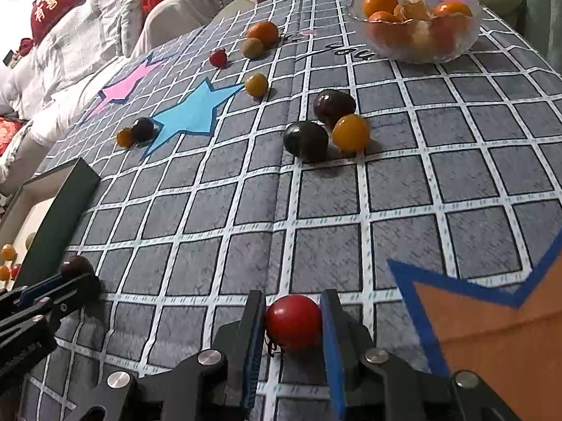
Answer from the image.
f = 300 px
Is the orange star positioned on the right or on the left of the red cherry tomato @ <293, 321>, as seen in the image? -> Right
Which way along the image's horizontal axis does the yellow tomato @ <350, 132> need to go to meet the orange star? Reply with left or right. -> Right
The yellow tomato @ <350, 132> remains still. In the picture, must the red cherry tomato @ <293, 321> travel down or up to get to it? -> Up
